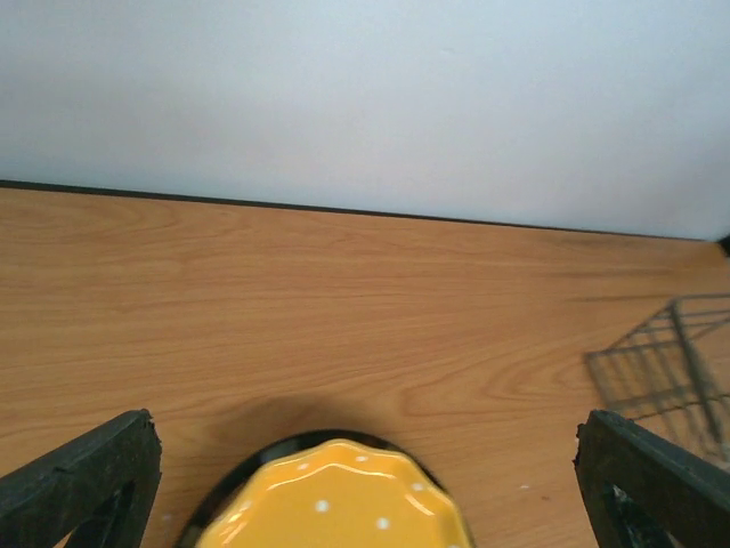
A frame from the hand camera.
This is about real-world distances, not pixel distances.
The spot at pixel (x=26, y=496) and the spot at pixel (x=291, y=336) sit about 0.322 meters from each other.
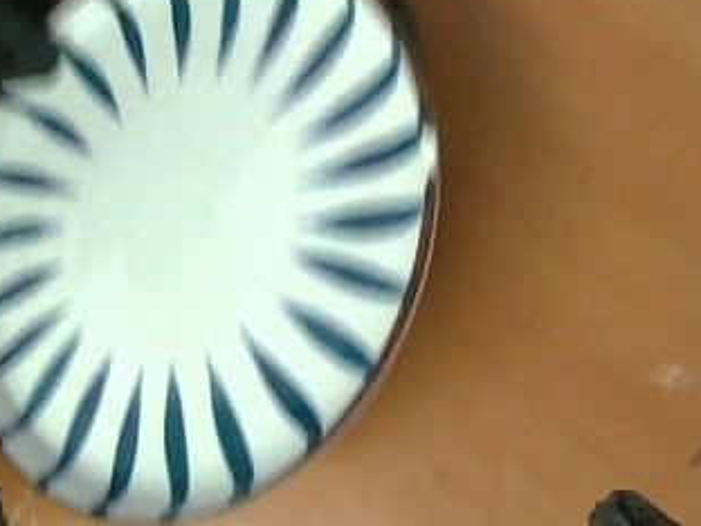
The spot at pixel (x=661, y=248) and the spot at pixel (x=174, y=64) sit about 0.177 meters from each other.
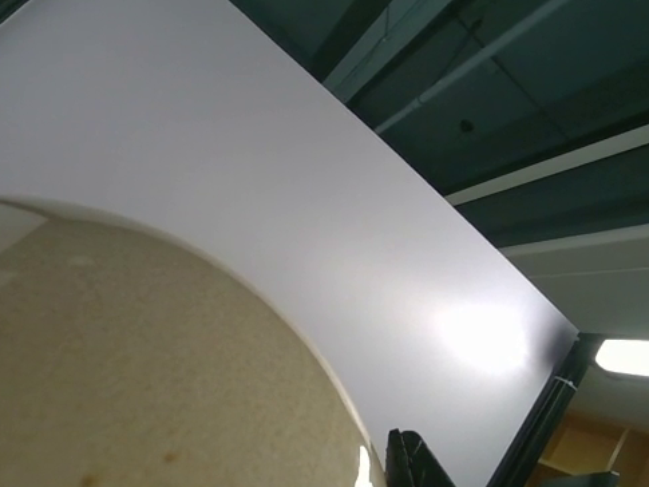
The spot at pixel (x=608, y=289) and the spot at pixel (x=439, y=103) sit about 1.347 meters from each other.
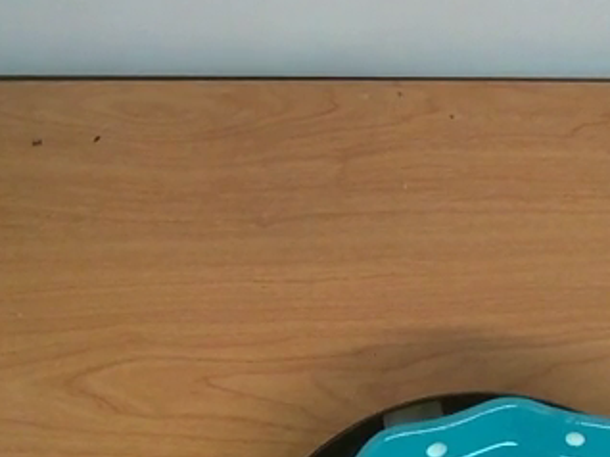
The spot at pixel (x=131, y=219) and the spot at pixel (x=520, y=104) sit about 0.240 meters from each other.
